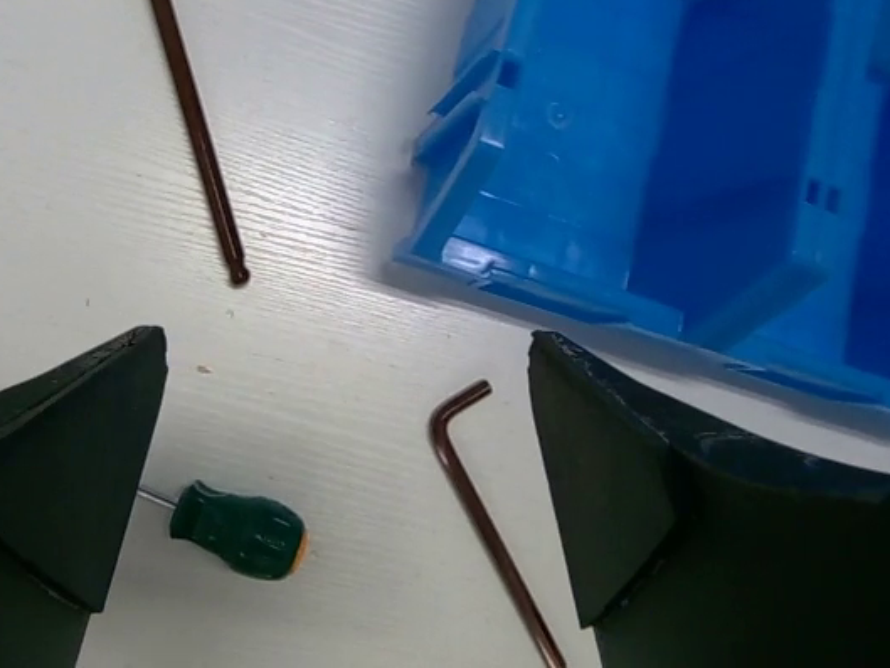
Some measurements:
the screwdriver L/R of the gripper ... left
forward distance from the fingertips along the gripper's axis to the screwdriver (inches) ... 0.5
